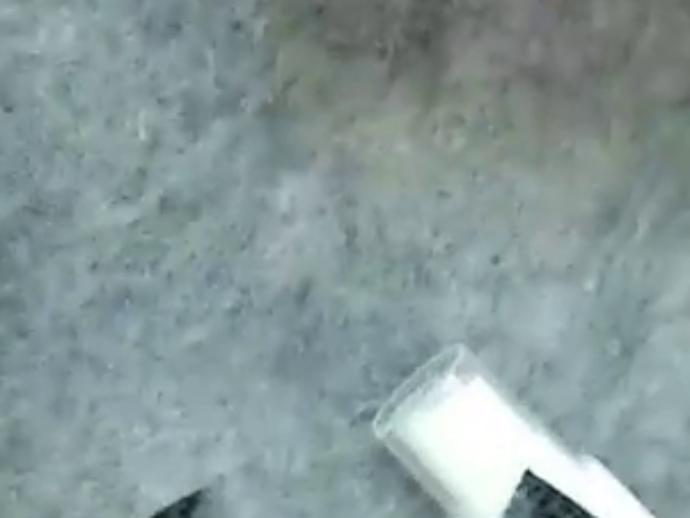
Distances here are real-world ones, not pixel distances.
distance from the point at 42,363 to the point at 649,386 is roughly 8.7 cm
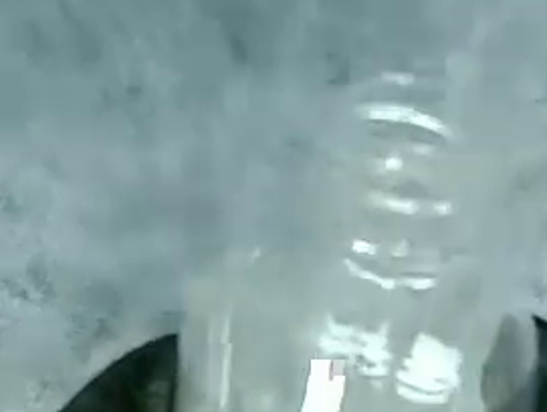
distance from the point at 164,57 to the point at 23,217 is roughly 3.8 cm
